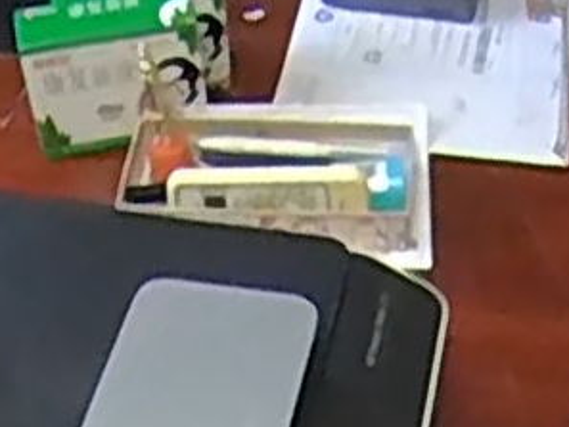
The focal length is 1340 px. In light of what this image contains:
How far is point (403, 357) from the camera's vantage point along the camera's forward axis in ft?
2.311

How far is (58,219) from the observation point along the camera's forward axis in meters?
0.734

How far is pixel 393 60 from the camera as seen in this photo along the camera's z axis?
3.628ft

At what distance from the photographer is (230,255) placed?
0.692 m

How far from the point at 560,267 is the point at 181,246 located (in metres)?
0.323

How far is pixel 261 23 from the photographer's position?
1.151 metres

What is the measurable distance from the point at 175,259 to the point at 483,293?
288 millimetres

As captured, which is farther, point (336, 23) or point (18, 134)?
point (336, 23)

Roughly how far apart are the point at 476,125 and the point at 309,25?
0.638 feet

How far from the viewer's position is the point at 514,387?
0.843 m

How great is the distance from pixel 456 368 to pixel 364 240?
0.384 ft

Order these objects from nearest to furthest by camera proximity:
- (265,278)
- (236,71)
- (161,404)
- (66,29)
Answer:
(161,404) → (265,278) → (66,29) → (236,71)

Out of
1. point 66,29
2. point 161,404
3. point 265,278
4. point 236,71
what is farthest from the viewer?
point 236,71

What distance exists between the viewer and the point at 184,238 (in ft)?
2.316

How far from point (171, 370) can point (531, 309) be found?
34.4 cm

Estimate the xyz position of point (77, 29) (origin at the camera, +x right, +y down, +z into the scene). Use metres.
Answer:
(-0.146, -0.130, 0.955)

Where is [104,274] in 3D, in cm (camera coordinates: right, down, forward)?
(-9.0, 3.1, 68.1)

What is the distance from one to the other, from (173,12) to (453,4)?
0.885 ft

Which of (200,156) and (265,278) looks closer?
(265,278)

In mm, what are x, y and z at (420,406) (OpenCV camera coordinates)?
(70, 100, 690)

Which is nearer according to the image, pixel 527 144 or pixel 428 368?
pixel 428 368

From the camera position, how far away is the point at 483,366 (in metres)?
0.857

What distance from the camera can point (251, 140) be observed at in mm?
981
